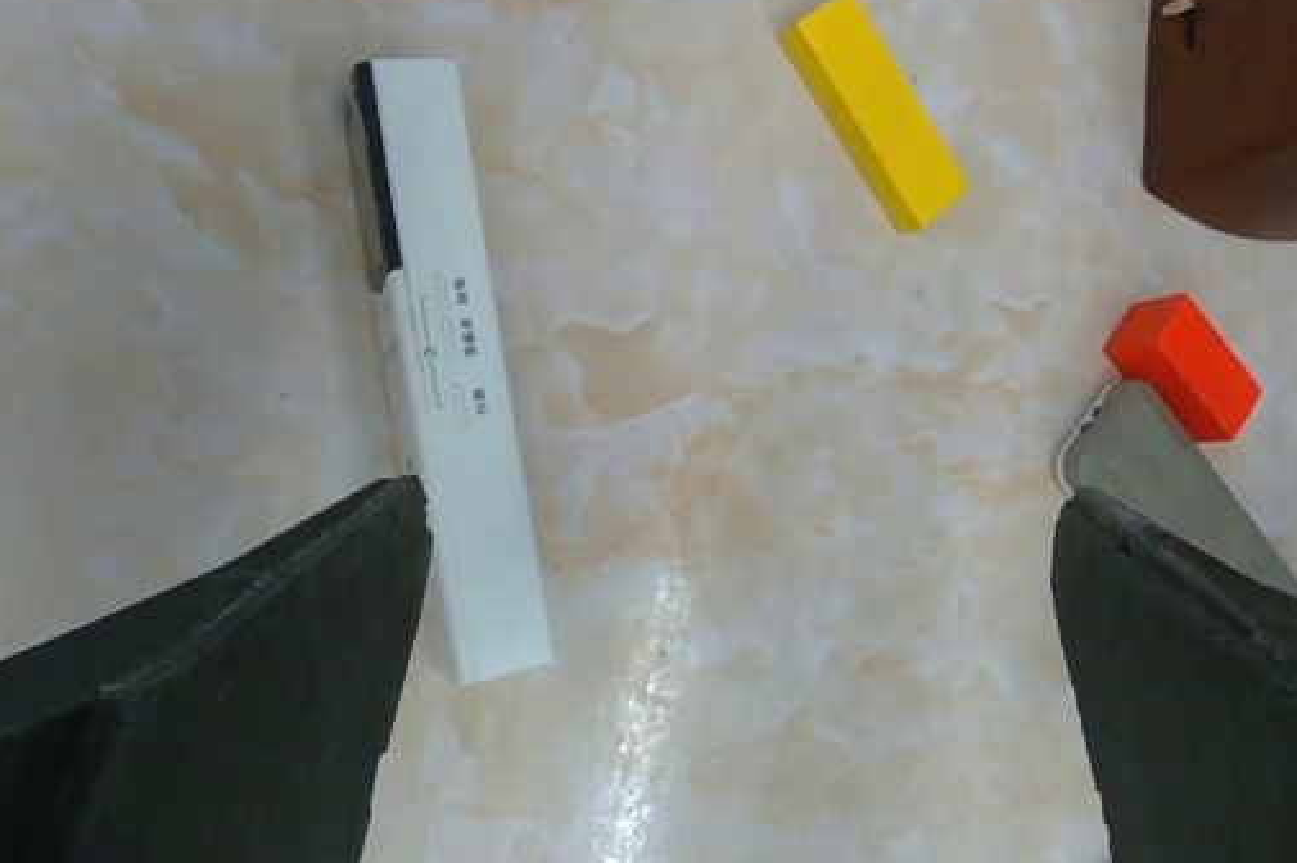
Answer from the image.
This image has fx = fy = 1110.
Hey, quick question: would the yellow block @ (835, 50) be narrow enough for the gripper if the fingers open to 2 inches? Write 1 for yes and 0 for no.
1
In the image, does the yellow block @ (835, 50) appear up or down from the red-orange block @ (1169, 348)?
up
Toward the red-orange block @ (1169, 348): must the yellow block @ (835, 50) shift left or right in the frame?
right
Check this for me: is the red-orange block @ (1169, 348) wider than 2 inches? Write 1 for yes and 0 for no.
0
